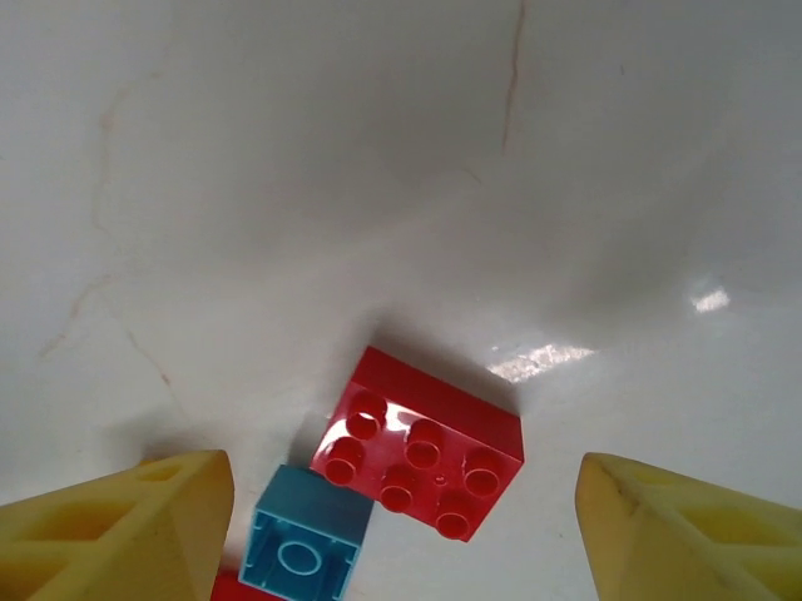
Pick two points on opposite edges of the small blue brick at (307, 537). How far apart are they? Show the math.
Physical size ≈ 3.1 cm
Endpoints: (253, 519), (358, 554)
Size in pixels = √((358 − 253)² + (554 − 519)²) = 111 px
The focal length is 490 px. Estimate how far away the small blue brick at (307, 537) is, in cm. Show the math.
Depth = focal length × physical size ÷ size in pixels = 490 × 3.1 ÷ 111 = 13.7 cm
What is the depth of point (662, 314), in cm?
12.1
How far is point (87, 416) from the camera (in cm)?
16.6
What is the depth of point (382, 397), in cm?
12.1
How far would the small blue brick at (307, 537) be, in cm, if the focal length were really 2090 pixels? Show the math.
Depth = focal length × physical size ÷ size in pixels = 2090 × 3.1 ÷ 111 = 58.4 cm
